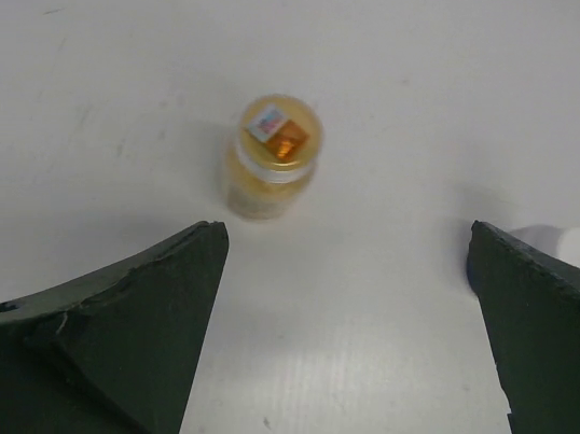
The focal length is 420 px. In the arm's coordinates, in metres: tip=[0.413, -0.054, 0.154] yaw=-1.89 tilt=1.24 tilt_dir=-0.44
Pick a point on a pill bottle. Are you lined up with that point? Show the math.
Pill bottle: pixel (271, 159)
Where the gripper would land if it went straight down: (277, 273)
Offset right in the image ≈ -0.023 m
Offset up in the image ≈ 0.038 m
Image right, in the arm's axes = (cos(yaw), sin(yaw)) = (cos(-1.89), sin(-1.89)) = (-0.314, -0.949)
Image up, in the arm's axes = (-sin(yaw), cos(yaw)) = (0.949, -0.314)
Move = offset right × image right + offset up × image up = -0.023 × (-0.314, -0.949) + 0.038 × (0.949, -0.314) = (0.043, 0.010) m
Target = tip + move = (0.413, -0.054) + (0.043, 0.010) = (0.456, -0.044) m
Length of the move = √(0.043² + 0.010²) = 0.044 m
Lined up (within 0.02 m)? 0.044 ≥ 0.02, so no
